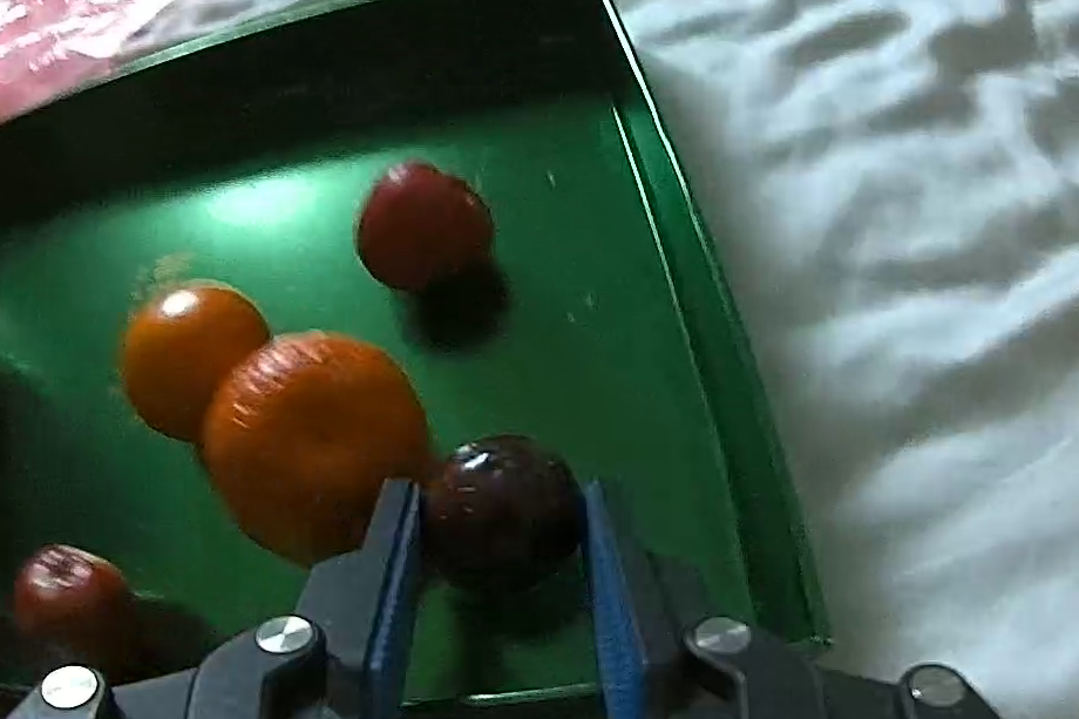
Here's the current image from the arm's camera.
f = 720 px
To crop the large orange near (316, 421) out of the photo while keeping the dark red fruit near (426, 225), which edge should you trim from: top or bottom?
Bottom
Which side edge of the image is the large orange near (316, 421) not close to, right or left?
Right
In a horizontally flipped copy of this photo, which side of the small dark fruit near (504, 510) would the large orange near (316, 421) be on: left or right?
Right
In an upside-down mirrored copy of this picture, flipped only top to bottom, which half holds the part of the green tray near (230, 156): left or right?
Left
